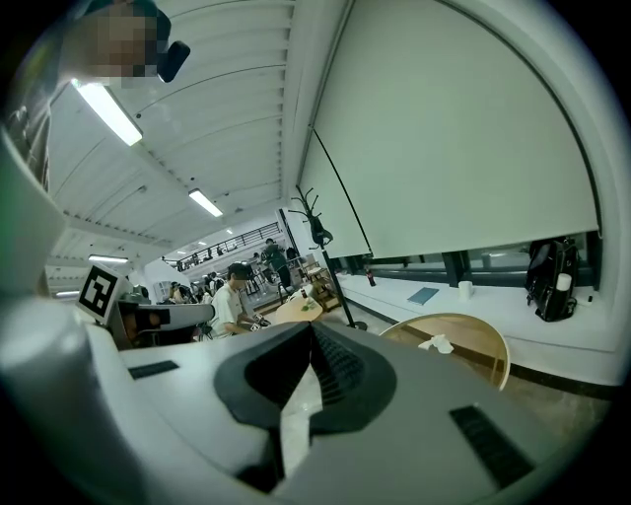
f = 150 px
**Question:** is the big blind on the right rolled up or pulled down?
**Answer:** mostly pulled down

**Question:** Let me know the depth of the spot at pixel (364,232). Answer in centimetres.
**Answer:** 162

**Question:** From where the camera is, is the spot at pixel (380,206) the more distant one compared to the white paper at pixel (436,343)? (Y/N)
**Answer:** Y.

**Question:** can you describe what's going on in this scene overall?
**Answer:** it's a wide fisheye view of a large indoor workspace with a white ceiling and bright strip lights, with a gripper at the bottom of the frame. a few people are around, including one in a light shirt and dark cap sitting near a round table. on the right there's a long white ledge with a few things on it below a big pale blind.

**Question:** From the camera, how far is the spot at pixel (186,186) in centimetres?
**Answer:** 203

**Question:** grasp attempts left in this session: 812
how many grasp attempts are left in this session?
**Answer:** 812 grasp attempts

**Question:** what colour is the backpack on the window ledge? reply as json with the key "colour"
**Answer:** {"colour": "black"}

